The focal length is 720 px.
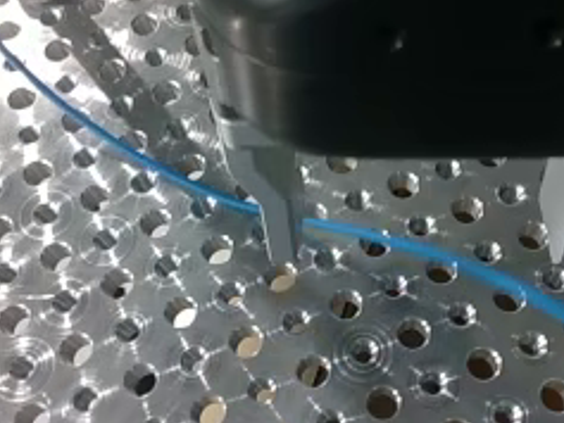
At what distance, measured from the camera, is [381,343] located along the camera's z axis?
0.191 meters

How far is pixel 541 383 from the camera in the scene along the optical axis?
0.180 meters

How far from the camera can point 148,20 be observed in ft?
0.815

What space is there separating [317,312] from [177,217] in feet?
0.166

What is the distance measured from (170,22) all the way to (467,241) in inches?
4.82

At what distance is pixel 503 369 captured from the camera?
183 millimetres

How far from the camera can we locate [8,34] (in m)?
0.251

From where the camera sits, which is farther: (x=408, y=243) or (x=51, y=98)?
(x=51, y=98)

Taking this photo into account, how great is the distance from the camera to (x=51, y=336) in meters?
0.205

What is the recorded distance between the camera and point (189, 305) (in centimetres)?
20.7

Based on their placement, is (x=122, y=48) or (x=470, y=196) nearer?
(x=470, y=196)

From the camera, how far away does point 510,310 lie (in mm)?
199

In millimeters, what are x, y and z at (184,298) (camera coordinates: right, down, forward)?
(-27, 24, 204)

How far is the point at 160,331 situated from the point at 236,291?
0.075ft

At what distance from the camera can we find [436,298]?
19.4 centimetres

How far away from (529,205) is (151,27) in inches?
5.36

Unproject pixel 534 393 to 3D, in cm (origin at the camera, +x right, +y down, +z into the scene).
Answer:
(6.5, 4.7, 17.9)

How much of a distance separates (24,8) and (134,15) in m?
0.037

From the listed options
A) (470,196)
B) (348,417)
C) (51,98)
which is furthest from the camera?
(51,98)

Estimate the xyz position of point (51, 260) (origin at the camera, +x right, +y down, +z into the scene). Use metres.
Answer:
(-0.065, 0.014, 0.215)

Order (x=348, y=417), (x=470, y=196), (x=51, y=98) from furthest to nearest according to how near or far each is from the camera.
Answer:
(x=51, y=98) → (x=470, y=196) → (x=348, y=417)

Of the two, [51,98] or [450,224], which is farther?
[51,98]
